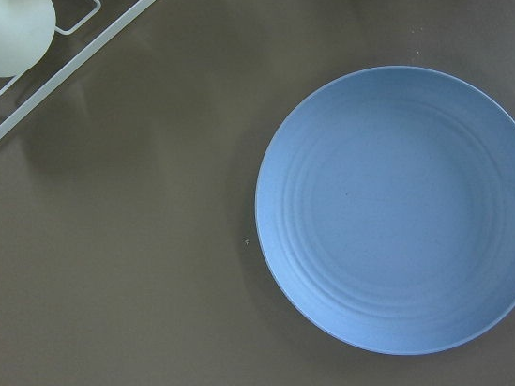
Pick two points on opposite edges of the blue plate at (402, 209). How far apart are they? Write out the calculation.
True size ≈ 22.7 cm
Edges: (401, 67), (401, 354)
Size in pixels = 354 - 67 = 287 px
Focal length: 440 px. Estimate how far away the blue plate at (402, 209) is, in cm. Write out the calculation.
Distance from the camera = focal length * true size / size in pixels = 440 * 22.7 / 287 = 34.8 cm
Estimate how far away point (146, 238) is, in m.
0.386
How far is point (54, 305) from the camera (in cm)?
38.6
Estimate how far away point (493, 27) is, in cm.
38.0
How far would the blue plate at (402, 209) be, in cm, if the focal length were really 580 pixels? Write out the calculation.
Distance from the camera = focal length * true size / size in pixels = 580 * 22.7 / 287 = 45.9 cm
